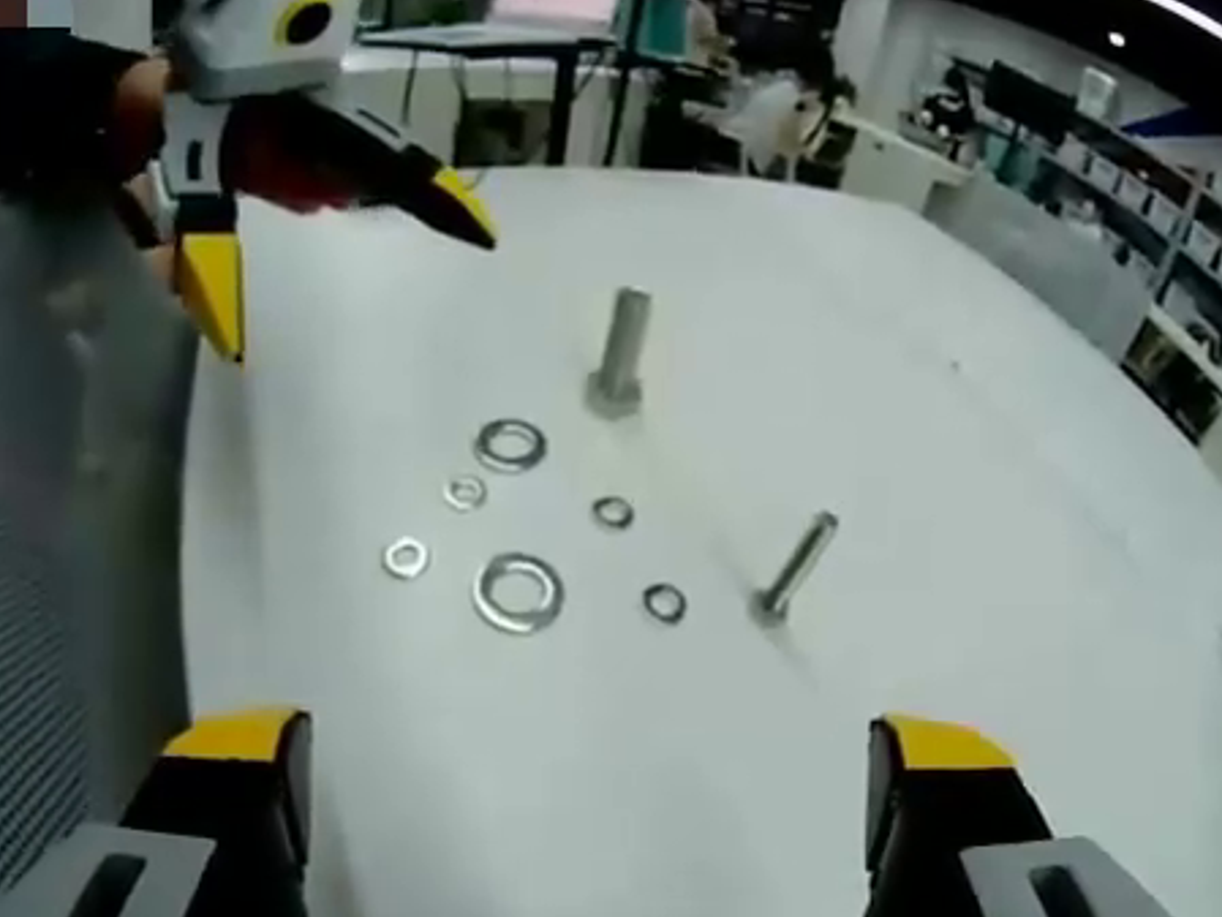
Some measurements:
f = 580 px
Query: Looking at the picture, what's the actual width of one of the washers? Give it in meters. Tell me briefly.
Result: About 0.034 m across.
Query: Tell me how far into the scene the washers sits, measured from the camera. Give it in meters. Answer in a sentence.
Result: I'd say 0.225 m.
